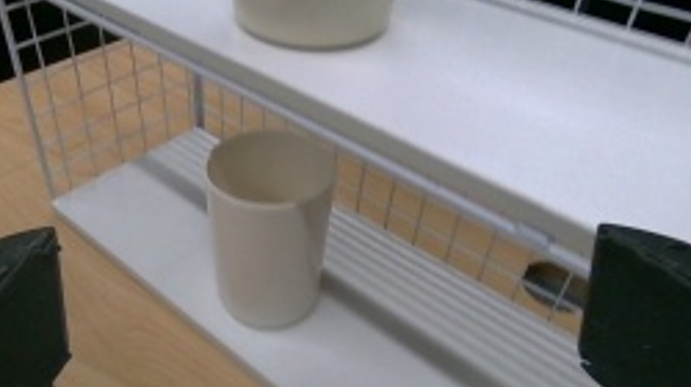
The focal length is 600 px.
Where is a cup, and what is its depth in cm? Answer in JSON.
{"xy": [269, 230], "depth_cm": 30.7}
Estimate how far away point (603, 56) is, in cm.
25.4
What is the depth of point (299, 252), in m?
0.32
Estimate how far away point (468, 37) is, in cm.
26.4
